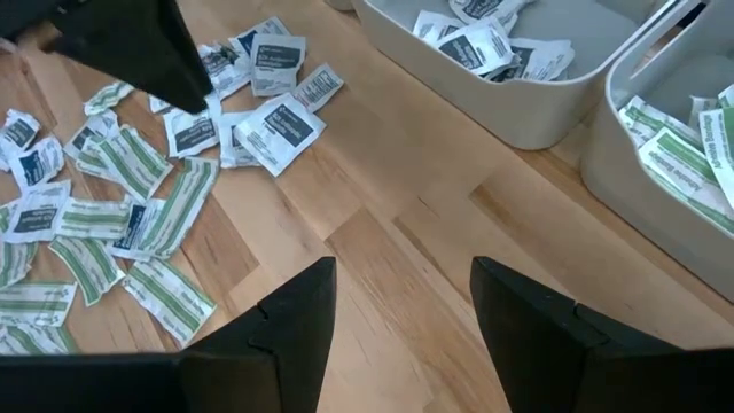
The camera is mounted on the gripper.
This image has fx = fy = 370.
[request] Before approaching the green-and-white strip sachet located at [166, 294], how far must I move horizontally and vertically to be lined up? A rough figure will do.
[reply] left: 0.16 m / down: 0.10 m
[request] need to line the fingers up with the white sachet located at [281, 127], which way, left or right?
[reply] left
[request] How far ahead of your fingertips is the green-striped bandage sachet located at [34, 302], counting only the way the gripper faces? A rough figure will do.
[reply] 0.15 m
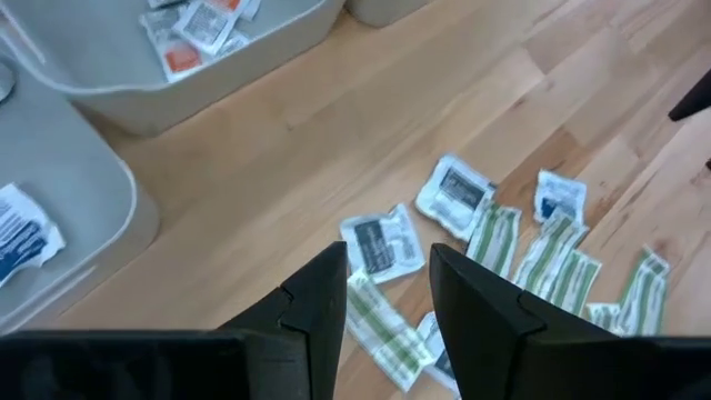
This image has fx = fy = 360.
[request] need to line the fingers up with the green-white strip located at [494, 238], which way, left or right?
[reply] right
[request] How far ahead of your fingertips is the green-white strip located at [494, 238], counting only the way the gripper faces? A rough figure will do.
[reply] 0.16 m
